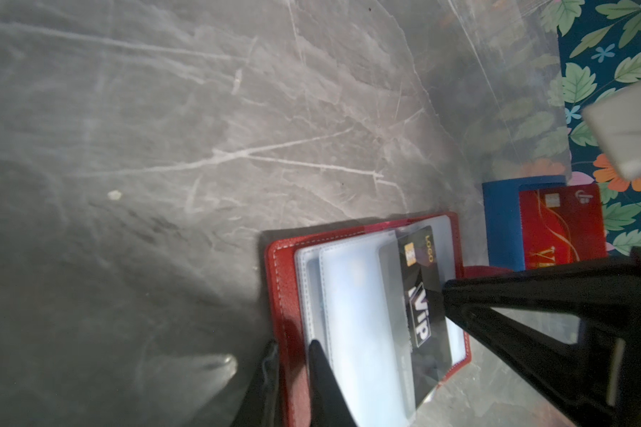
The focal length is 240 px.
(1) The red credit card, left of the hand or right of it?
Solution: Right for the red credit card.
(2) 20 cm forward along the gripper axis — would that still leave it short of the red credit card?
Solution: no
